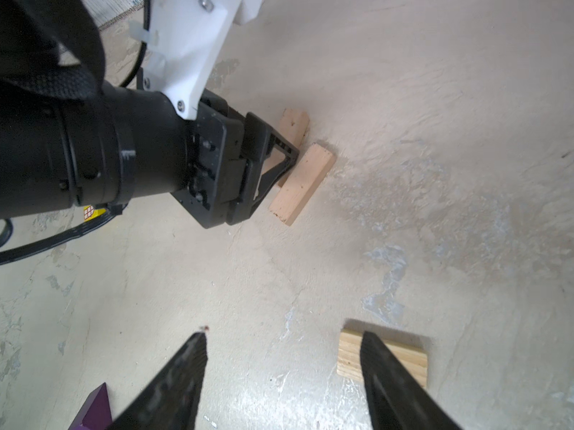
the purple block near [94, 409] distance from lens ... 264 mm
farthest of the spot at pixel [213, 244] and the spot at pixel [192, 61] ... the spot at pixel [213, 244]
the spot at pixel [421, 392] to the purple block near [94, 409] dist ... 352 mm
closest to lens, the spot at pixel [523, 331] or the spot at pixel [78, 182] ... the spot at pixel [78, 182]
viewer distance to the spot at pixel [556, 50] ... 186 mm
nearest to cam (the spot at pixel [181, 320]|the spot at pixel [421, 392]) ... the spot at pixel [421, 392]
